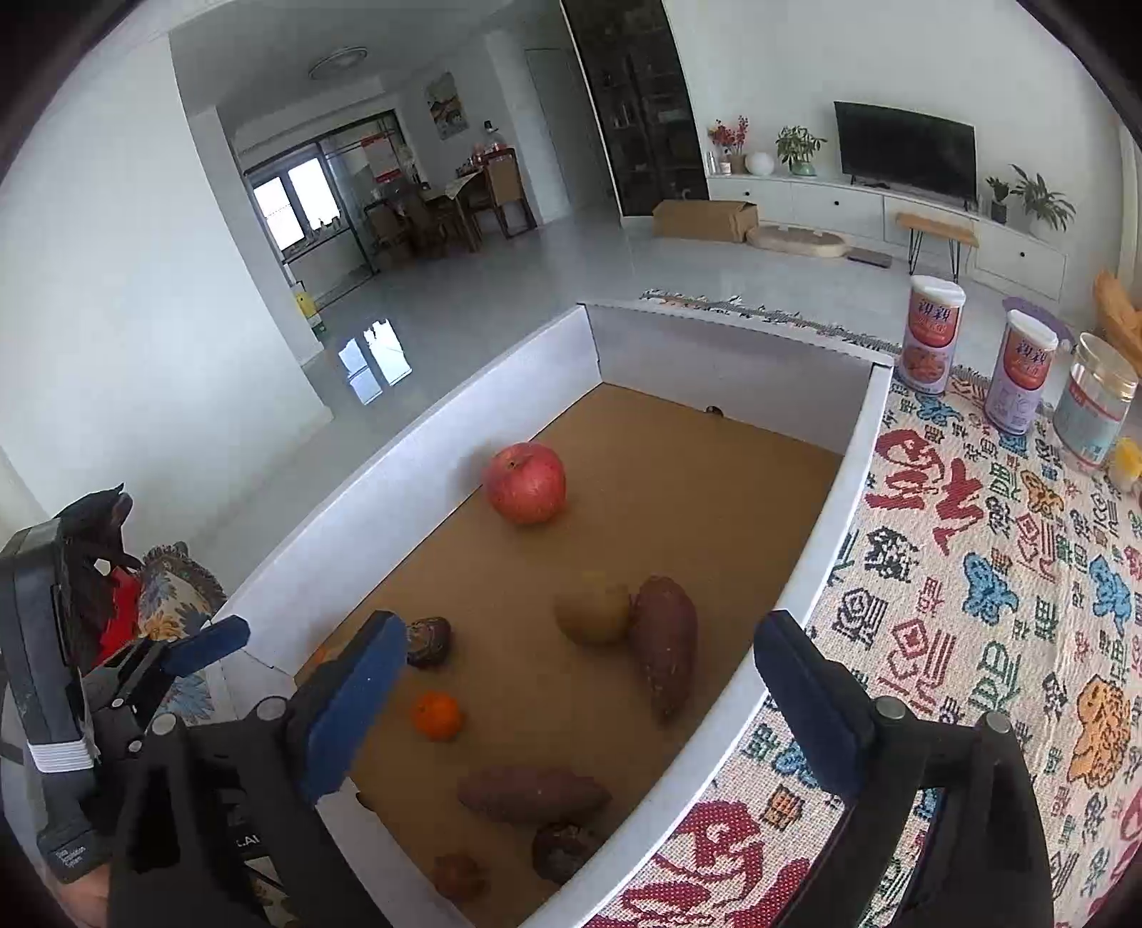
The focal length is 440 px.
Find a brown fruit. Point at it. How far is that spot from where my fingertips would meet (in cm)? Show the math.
Where the fingertips would meet: at (581, 612), depth: about 12.9 cm
Brown fruit: at (592, 613), depth: about 26.4 cm
Forward = object depth - fingertip depth = 26.4 - 12.9 = 13.5 cm
Right of the fingertips: about 0.8 cm
Down from the fingertips: about 3.9 cm
Total distance = sqrt(forward^2 + right^2 + down^2) = sqrt(13.5^2 + 0.8^2 + 3.9^2) = 14.1 cm
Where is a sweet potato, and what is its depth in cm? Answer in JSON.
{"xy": [664, 626], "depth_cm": 23.9}
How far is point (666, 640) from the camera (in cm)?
23.3
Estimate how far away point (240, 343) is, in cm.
133.0
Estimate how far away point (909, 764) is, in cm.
4.7
